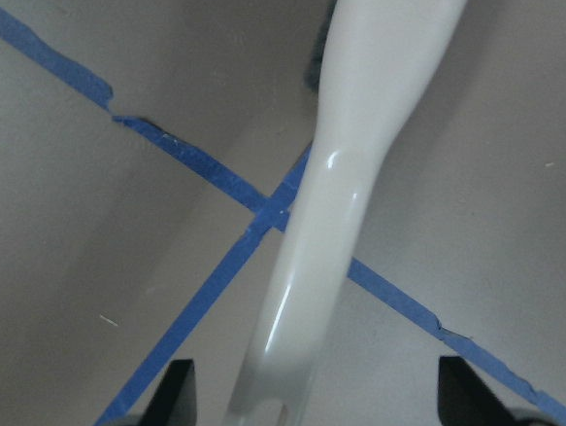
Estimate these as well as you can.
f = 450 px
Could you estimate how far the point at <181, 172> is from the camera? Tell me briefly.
Roughly 19.8 cm from the viewpoint.
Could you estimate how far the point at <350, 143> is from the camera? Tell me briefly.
Its depth is about 13.8 cm.
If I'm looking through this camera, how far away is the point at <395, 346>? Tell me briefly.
23.4 cm, roughly.
